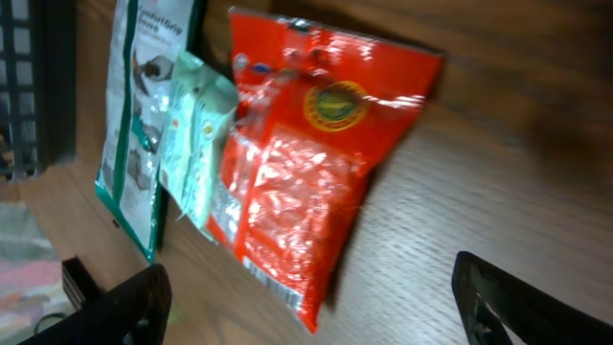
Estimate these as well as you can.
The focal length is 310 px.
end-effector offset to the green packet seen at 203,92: 6.7cm left / 3.3cm up / 13.6cm forward
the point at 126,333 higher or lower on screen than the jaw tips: lower
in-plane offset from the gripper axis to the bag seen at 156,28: 11.5cm left / 7.3cm up
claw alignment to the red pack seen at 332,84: 1.3cm right / 4.7cm up
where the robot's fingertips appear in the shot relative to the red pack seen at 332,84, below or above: below
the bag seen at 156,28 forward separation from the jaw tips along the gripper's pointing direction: 19.0cm
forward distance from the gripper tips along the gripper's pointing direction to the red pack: 7.9cm
